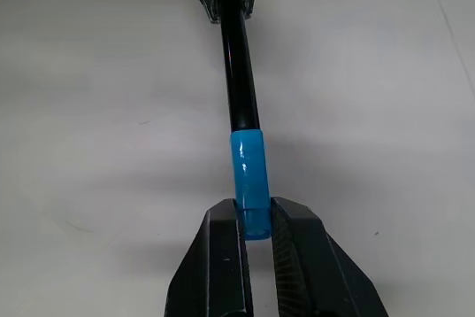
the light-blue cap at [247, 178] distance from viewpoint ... 10 cm
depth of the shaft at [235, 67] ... 11 cm
